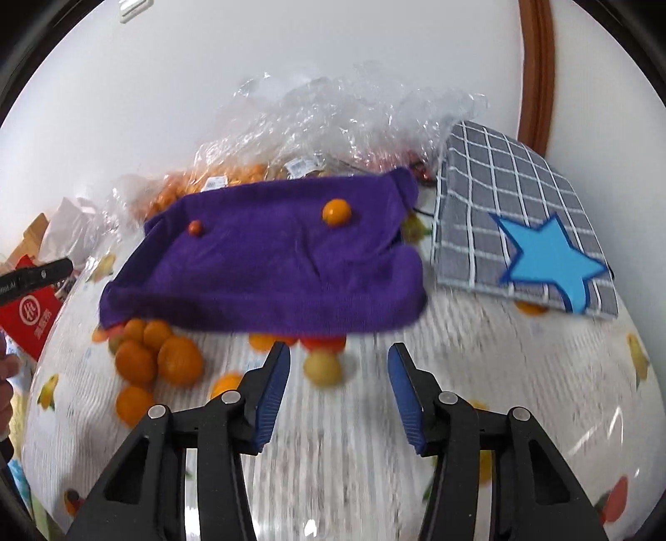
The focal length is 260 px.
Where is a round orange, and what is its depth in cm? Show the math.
Position in the image: (336, 212)
Edge pixels: (321, 212), (351, 212)
Size in pixels = 351 - 321 = 30 px
True size: about 3.4 cm
Distance = focal length * true size / size in pixels = 260 * 3.4 / 30 = 29.5 cm
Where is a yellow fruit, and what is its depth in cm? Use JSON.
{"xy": [323, 368], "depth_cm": 16.1}
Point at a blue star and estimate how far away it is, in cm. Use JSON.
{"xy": [551, 255], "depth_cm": 20.3}
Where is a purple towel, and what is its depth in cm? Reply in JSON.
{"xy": [271, 266], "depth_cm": 25.4}
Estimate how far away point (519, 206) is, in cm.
25.5
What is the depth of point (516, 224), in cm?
24.2
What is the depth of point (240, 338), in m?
0.202
